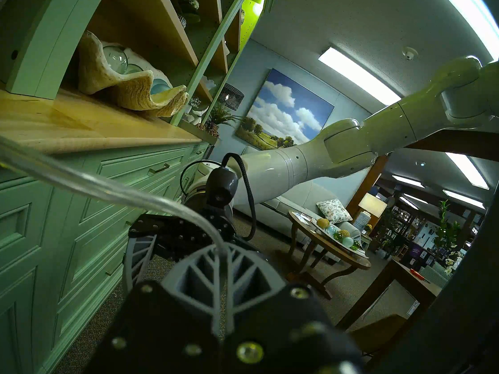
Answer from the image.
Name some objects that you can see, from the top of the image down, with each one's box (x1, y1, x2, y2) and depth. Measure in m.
- glass ball: [103, 46, 128, 74]; 0.584 m
- landscape painting: [236, 69, 334, 150]; 3.474 m
- glass ball: [150, 79, 170, 94]; 0.794 m
- green potted plant: [199, 102, 241, 138]; 3.056 m
- light gray sofa: [234, 181, 360, 242]; 3.443 m
- table lamp: [353, 193, 387, 231]; 3.400 m
- floral pillow: [316, 198, 352, 224]; 3.171 m
- wooden coffee table: [286, 211, 371, 299]; 1.654 m

